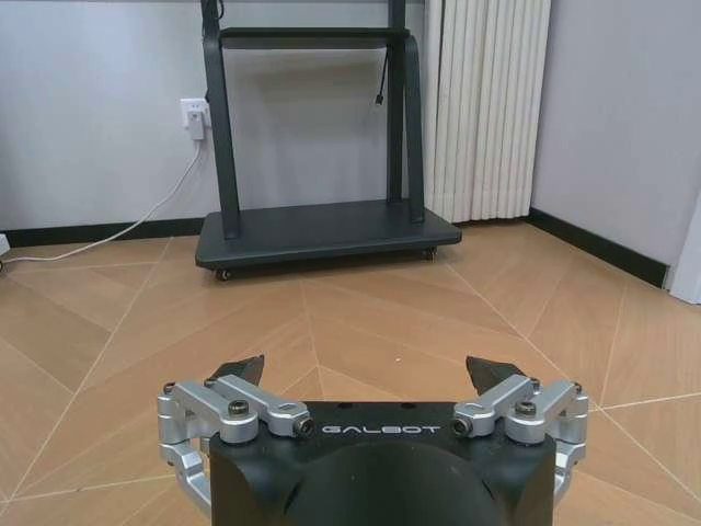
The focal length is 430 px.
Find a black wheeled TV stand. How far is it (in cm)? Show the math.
Position in the image: (239, 238)
Edge pixels: (328, 27), (328, 256)
Apparent span = 256 − 27 = 229 px
Real span ≈ 56.1 cm
Depth = focal length × real span / apparent span = 430 × 56.1 / 229 = 105.3 cm
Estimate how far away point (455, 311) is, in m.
0.929
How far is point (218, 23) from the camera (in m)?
1.126
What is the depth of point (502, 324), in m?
0.871
